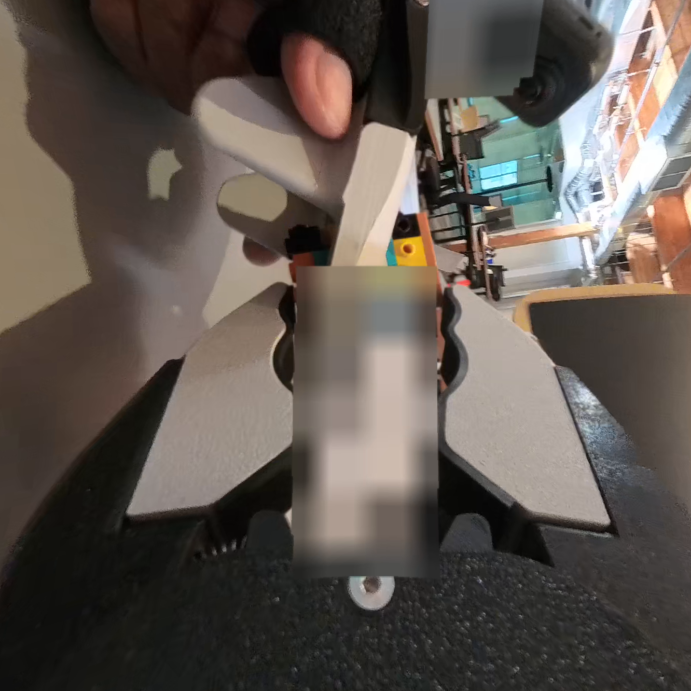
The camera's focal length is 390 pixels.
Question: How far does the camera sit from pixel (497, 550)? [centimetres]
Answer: 7.0

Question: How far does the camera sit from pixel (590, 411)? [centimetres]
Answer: 7.9

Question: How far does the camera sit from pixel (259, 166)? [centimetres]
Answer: 10.2

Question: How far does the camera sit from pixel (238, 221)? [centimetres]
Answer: 15.7

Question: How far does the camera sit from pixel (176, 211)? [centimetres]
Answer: 17.1

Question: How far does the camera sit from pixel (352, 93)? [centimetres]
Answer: 10.1

